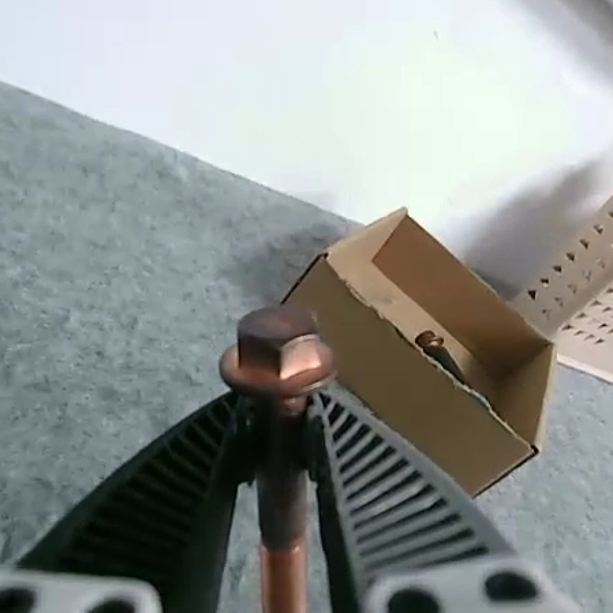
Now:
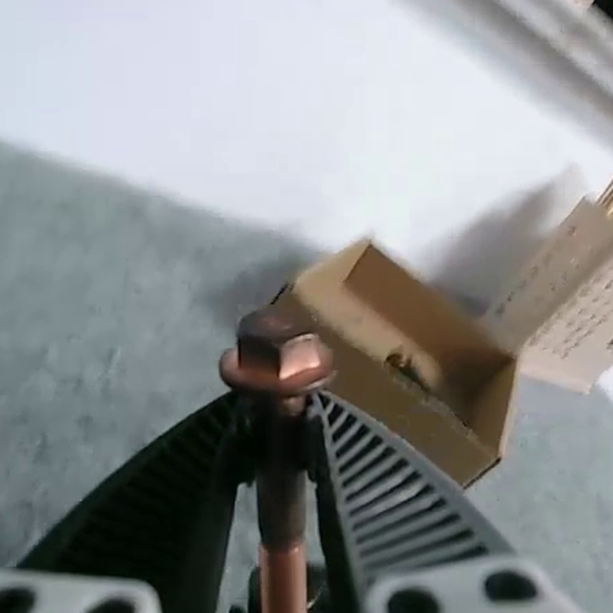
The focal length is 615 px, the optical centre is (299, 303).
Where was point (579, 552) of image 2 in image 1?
[608, 549]
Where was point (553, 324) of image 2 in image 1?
[589, 309]
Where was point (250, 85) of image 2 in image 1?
[289, 41]
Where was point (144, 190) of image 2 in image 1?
[171, 150]
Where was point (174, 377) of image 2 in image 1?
[199, 350]
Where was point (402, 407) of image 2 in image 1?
[436, 392]
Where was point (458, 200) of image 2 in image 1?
[498, 174]
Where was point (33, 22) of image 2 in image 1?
out of view
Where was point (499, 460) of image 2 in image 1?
[536, 452]
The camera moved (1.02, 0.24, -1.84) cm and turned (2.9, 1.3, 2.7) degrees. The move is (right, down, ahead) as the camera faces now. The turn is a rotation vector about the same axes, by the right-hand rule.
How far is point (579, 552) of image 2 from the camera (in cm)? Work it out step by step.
Same point in image 1: (608, 549)
Lens distortion: small
With the camera's turn undone = (608, 549) rotated by (-2.9, -1.3, -2.7) degrees = (609, 568)
Parallax in x = 609 − 579 = 30 px
Pixels from centre = 609 − 299 = 310 px
Depth = (focal length × move right − pixels from centre × move ahead) ÷ parallax = (615 × 1.02 − 310 × (-1.84)) ÷ 30 = (627.3 − (-570.4)) ÷ 30 = 1197.7 ÷ 30 = 39.9 cm
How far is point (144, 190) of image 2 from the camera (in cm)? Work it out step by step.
Same point in image 1: (171, 150)
Lens distortion: small
With the camera's turn undone = (171, 150) rotated by (-2.9, -1.3, -2.7) degrees = (152, 188)
Parallax in x = 152 − 144 = 8 px, too small to triangulate
Depth by eye ≈ 43.8 cm
